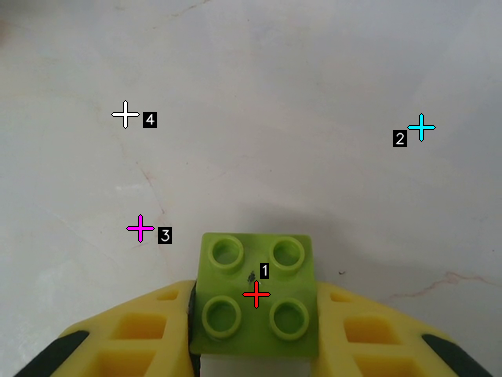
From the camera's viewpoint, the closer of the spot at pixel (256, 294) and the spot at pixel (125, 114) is the spot at pixel (256, 294).
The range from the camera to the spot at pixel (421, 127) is 0.121m.
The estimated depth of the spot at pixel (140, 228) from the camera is 0.120m.
